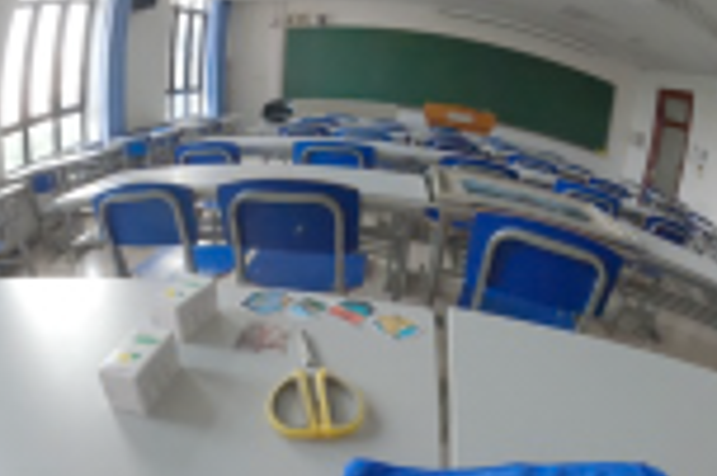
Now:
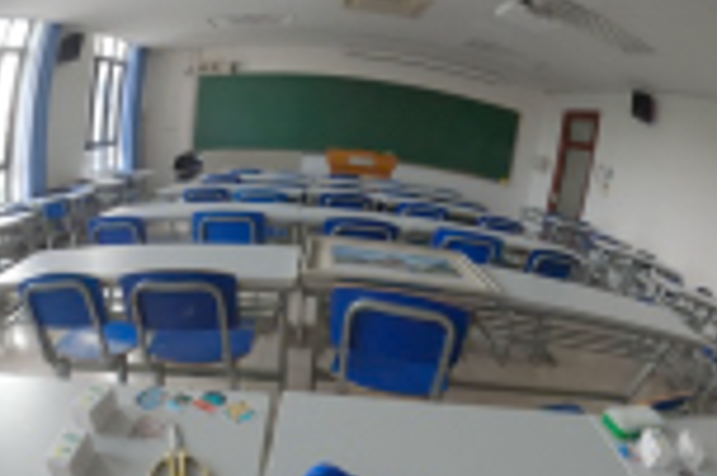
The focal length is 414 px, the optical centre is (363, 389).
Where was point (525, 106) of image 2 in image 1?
[620, 79]
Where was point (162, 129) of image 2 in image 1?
[249, 77]
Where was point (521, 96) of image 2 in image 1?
[616, 69]
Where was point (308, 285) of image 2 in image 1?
[441, 210]
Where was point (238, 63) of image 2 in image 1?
[326, 16]
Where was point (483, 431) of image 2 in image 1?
[677, 384]
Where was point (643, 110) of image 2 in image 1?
out of view
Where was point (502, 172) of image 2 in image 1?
[598, 142]
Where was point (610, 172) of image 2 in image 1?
[705, 153]
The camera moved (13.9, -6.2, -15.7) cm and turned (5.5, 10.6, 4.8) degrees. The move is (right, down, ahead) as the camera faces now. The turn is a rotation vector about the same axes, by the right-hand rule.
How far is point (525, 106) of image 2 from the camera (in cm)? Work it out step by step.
Match in image 1: (620, 79)
Lens distortion: too large to triangulate
Estimated depth ≈ 578.4 cm
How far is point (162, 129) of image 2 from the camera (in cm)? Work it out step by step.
Match in image 1: (249, 77)
Lens distortion: too large to triangulate
Estimated depth ≈ 529.9 cm
